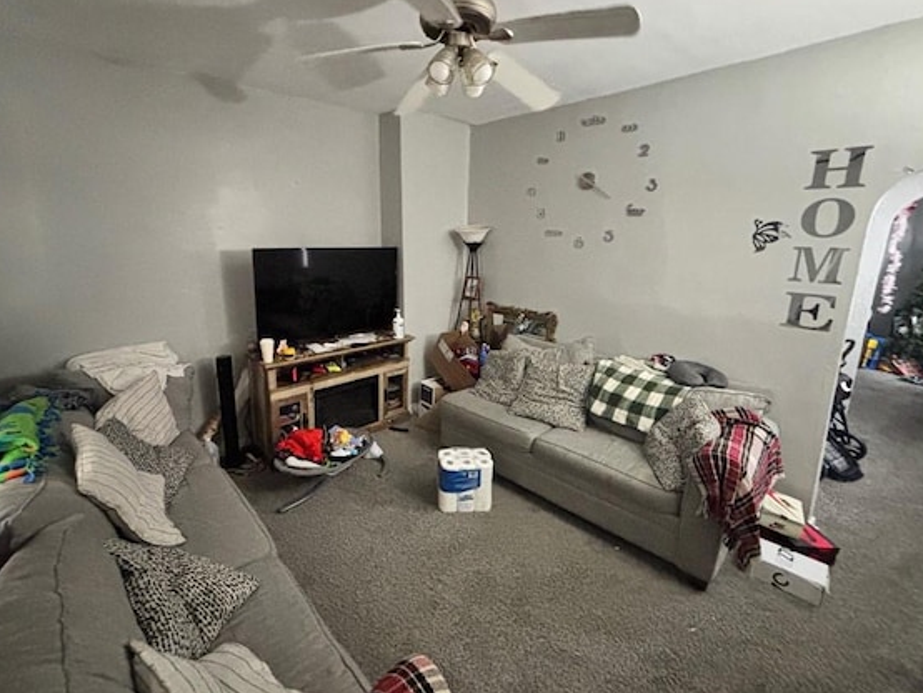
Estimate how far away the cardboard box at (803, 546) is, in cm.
192.8
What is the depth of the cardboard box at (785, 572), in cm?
185.6
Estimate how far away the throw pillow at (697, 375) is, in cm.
241.6
